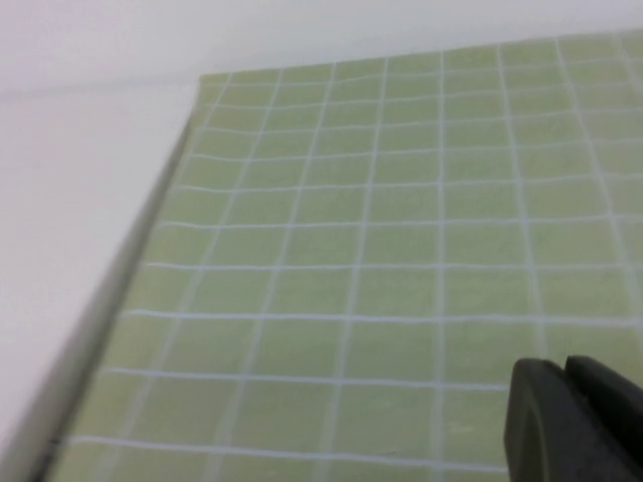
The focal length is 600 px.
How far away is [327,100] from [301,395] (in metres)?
0.26

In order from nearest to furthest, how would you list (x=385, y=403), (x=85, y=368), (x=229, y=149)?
(x=385, y=403), (x=85, y=368), (x=229, y=149)

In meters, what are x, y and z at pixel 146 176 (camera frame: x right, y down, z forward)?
(-0.119, -0.051, 0.423)

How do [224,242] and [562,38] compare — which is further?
[562,38]

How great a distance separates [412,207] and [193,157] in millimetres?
167

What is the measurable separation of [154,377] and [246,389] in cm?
4.7

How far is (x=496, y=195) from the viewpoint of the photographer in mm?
359

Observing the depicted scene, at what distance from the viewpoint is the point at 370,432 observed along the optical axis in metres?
0.26

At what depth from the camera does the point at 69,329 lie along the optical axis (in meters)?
0.32

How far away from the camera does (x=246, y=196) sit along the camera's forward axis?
39.3 centimetres

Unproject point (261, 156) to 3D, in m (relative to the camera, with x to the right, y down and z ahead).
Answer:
(-0.039, -0.065, 0.425)

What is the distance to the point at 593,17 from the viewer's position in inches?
18.80

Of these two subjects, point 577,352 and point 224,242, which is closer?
point 577,352

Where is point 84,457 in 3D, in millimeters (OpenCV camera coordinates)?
(-101, 91, 265)

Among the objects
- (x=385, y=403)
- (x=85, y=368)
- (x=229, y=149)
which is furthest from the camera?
(x=229, y=149)

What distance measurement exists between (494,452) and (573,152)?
0.699 ft

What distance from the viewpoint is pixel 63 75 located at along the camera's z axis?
549mm

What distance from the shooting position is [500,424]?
9.93 inches

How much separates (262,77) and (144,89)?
106 millimetres

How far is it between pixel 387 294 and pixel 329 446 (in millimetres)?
89

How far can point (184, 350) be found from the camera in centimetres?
30.4

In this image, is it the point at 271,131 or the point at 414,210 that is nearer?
the point at 414,210

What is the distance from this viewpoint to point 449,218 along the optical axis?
1.149 ft
